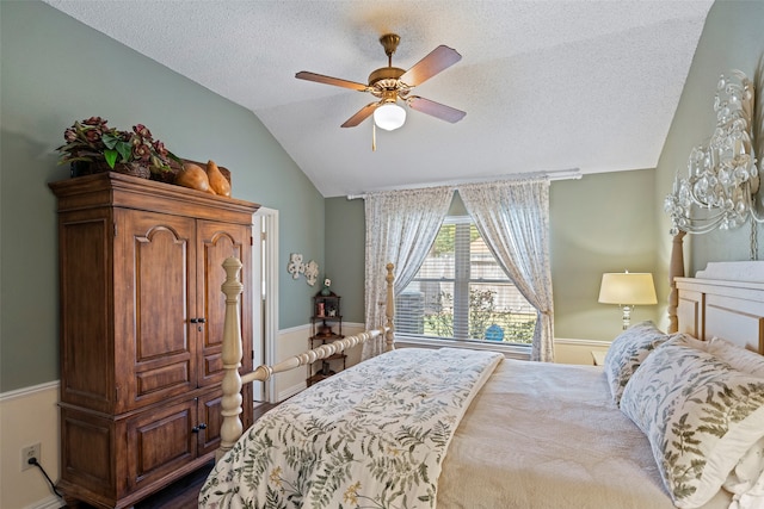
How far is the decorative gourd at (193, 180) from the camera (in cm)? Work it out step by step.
Edges: (176, 181), (214, 191)
Physical size ≈ 24.7 cm
Size in the image = √((214 - 176)² + (191 - 181)²) = 39 px
Focal length ≈ 390 px
Distance from the camera = focal length · physical size / size in the image = 390 · 24.7 / 39 = 247.0 cm
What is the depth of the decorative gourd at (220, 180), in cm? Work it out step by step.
Edges: (207, 163), (230, 195)
Physical size ≈ 27.8 cm
Size in the image = √((230 - 207)² + (195 - 163)²) = 39 px
Distance from the camera = focal length · physical size / size in the image = 390 · 27.8 / 39 = 278.0 cm
